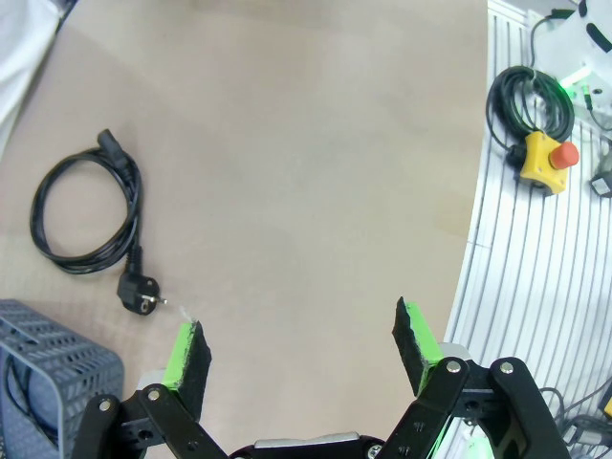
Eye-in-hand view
Depth-wise, of the surface at x=247, y=338 and the surface at x=513, y=142, the nearer is the surface at x=247, y=338.
Looking through the camera, the surface at x=270, y=225 is about 33.0 cm away.
The depth of the surface at x=594, y=339 exceeds that of the surface at x=254, y=232 by 12.7 cm.
The camera sees the surface at x=327, y=208 at a depth of 33.2 cm.
The range from the camera to the surface at x=54, y=246 is 32.7 cm.
The vector from the surface at x=54, y=246 to the surface at x=327, y=208 has a length of 31.5 cm.
